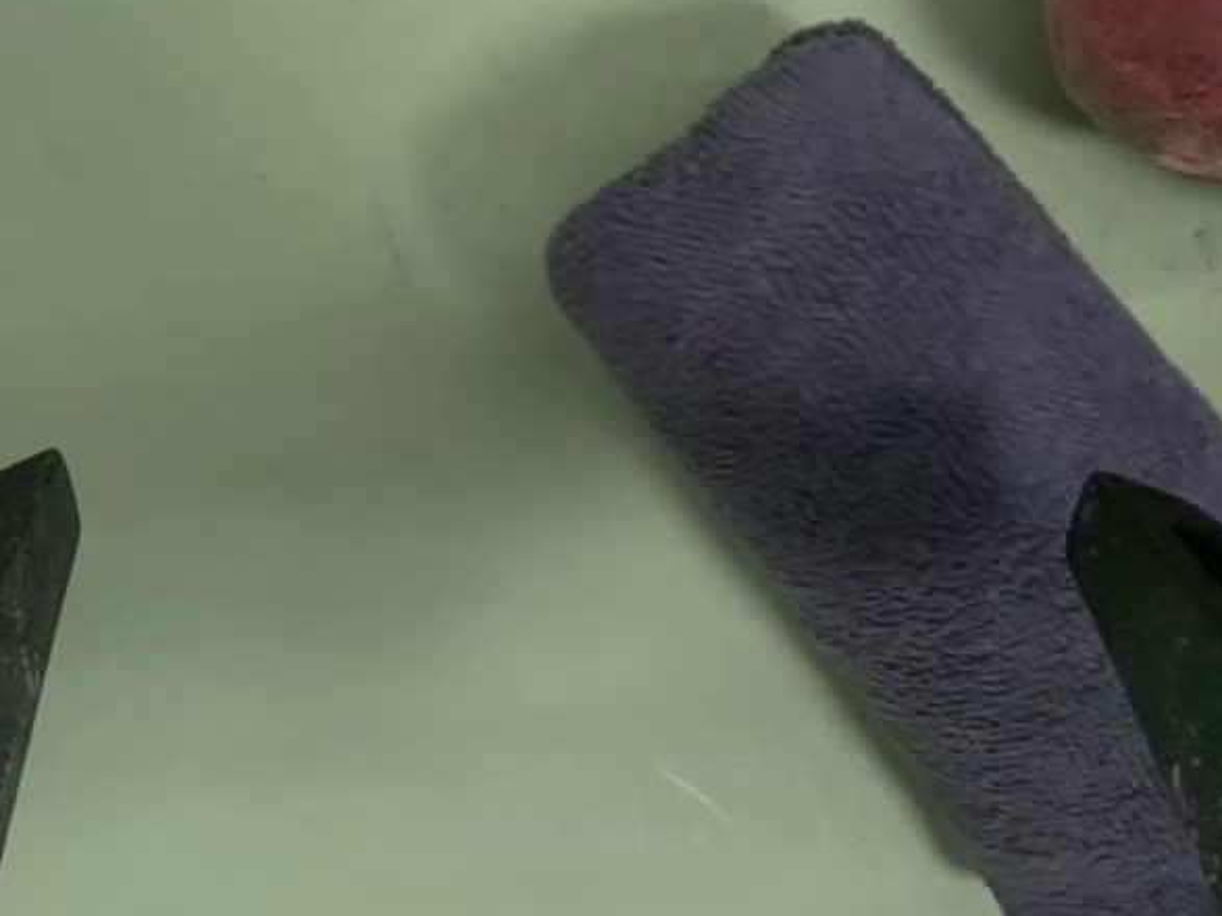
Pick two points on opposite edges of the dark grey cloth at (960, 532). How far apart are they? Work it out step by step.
Physical size ~ 5.0 cm
Endpoints: (816, 638), (1179, 372)
Apparent size = sqrt((1179 - 816)**2 + (638 - 372)**2) = 450 px
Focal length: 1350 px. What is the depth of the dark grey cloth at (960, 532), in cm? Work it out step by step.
Distance = focal length * physical size / apparent size = 1350 * 5.0 / 450 = 15.0 cm
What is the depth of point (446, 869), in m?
0.200
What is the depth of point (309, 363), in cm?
18.4
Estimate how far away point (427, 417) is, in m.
0.186
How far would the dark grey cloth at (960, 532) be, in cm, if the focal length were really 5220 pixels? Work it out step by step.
Distance = focal length * physical size / apparent size = 5220 * 5.0 / 450 = 58.0 cm
